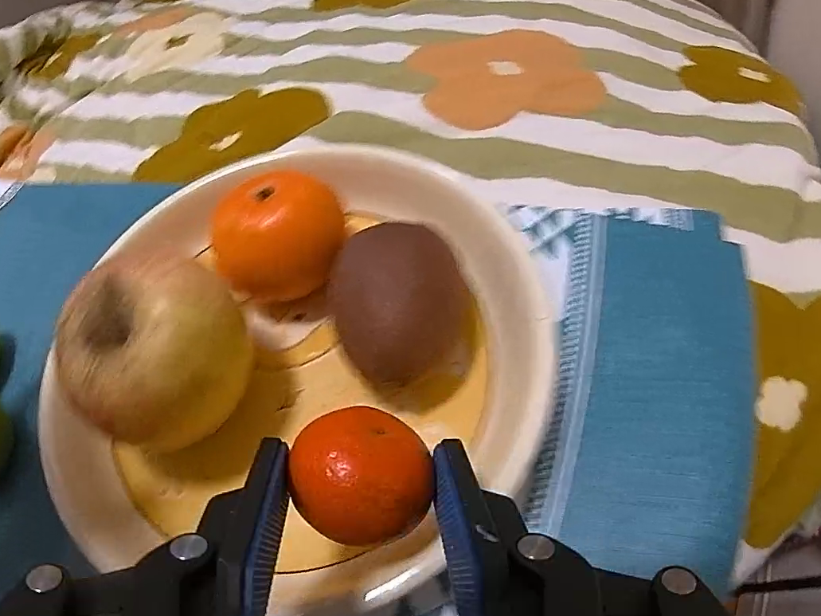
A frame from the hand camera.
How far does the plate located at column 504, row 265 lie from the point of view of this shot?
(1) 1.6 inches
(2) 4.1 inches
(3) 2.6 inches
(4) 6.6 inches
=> (4) 6.6 inches
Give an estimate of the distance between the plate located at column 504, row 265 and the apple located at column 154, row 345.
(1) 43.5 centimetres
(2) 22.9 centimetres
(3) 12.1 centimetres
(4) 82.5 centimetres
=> (3) 12.1 centimetres
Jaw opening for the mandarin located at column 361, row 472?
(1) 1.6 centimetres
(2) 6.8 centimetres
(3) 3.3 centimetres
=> (3) 3.3 centimetres
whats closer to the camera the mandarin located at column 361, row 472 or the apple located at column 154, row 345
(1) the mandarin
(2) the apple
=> (1) the mandarin
